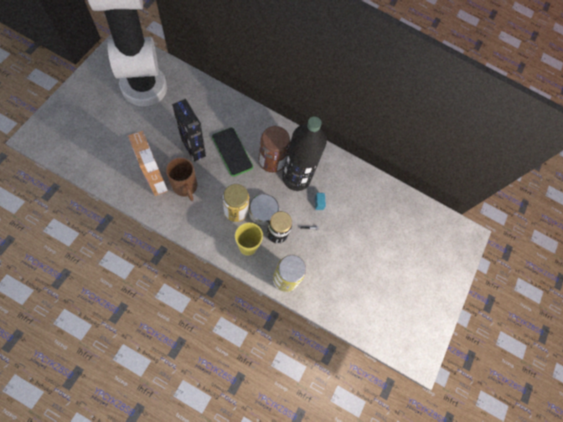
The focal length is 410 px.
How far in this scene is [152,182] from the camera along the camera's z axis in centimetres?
109.3

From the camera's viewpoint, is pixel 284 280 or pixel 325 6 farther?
pixel 325 6

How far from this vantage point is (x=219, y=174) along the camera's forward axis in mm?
1213

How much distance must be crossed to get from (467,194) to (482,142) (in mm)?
302

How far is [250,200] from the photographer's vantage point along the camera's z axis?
1.20 m

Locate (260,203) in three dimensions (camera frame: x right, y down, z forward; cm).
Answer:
(-5.7, -2.2, 115.9)

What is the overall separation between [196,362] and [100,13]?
189.4cm

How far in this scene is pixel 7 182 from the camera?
191.3 centimetres

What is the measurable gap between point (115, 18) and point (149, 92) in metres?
0.26

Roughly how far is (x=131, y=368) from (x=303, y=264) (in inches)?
43.50

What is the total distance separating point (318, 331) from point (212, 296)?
0.49 meters

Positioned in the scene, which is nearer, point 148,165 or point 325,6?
point 148,165

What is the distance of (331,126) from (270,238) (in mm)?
626

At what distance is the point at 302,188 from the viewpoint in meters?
1.21

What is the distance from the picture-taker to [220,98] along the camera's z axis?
129.9cm

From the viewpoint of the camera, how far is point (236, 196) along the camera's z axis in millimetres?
1058

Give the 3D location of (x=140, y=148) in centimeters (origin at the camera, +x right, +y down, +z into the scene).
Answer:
(-33.9, -15.0, 100.4)

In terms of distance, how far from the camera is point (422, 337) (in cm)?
111.3

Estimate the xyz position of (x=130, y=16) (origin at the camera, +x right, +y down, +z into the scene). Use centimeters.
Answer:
(-37.0, -47.7, 102.3)

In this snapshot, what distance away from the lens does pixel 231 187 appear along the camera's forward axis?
106.4cm
